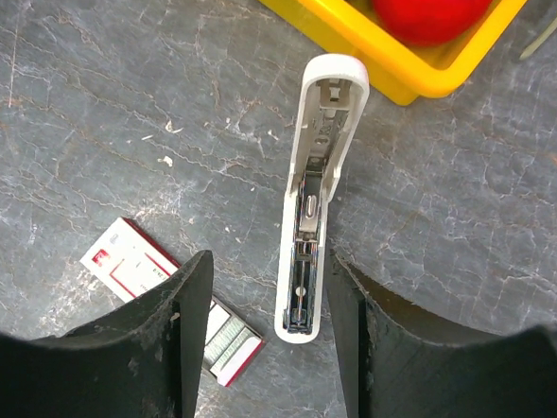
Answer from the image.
Operator: Give me the depth of the spot at (x=226, y=281). A rough figure will do.
Robot: ~25 centimetres
Operator: Is the spot at (x=500, y=172) further away from the camera than the spot at (x=414, y=61)?
Robot: Yes
Operator: Based on this photo, what's the distance between the spot at (x=226, y=281) and the spot at (x=150, y=357)? A rough figure will do.
Robot: ~18 centimetres
Operator: Check whether the distance from the camera to the spot at (x=456, y=234) is below 51 centimetres.
Robot: Yes
Operator: From where this photo was taken, how far away is the spot at (x=448, y=286)? A rough figure will do.
Robot: ~25 centimetres
Operator: I'd like the distance from the camera to the spot at (x=476, y=340). A rough figure will do.
Robot: ~6 centimetres
